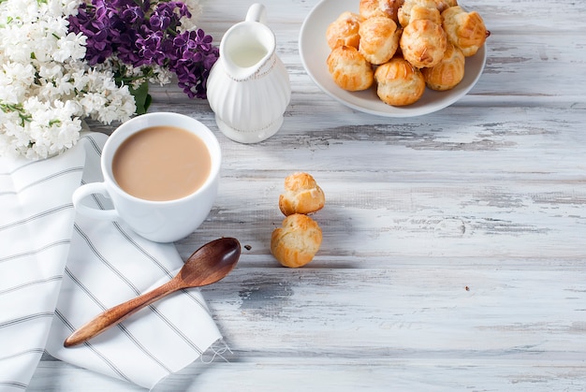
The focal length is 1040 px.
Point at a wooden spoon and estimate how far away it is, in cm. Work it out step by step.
Position in the image: (186, 277)
Endpoints: (63, 344), (239, 247)
Size in pixels = sqrt((239 - 63)^2 + (344 - 247)^2) = 201 px
Actual size: about 16.0 cm
Distance from the camera = focal length * actual size / size in pixels = 1040 * 16.0 / 201 = 82.8 cm
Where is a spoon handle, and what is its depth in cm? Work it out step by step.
Position in the image: (119, 313)
Endpoints: (63, 344), (177, 282)
Size in pixels = sqrt((177 - 63)^2 + (344 - 282)^2) = 130 px
Actual size: about 10.0 cm
Distance from the camera = focal length * actual size / size in pixels = 1040 * 10.0 / 130 = 80.0 cm
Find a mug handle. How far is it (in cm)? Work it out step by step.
Position in the image: (90, 210)
Endpoints: (78, 188), (115, 220)
Size in pixels = sqrt((115 - 78)^2 + (220 - 188)^2) = 49 px
Actual size: about 3.8 cm
Distance from the camera = focal length * actual size / size in pixels = 1040 * 3.8 / 49 = 80.7 cm
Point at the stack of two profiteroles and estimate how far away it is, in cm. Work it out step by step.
Position in the image: (298, 222)
Endpoints: (291, 267), (304, 173)
Size in pixels = sqrt((304 - 291)^2 + (267 - 173)^2) = 95 px
Actual size: about 7.6 cm
Distance from the camera = focal length * actual size / size in pixels = 1040 * 7.6 / 95 = 83.2 cm
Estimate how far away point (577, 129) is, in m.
0.950
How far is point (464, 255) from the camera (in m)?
0.865
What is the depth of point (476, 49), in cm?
95.1
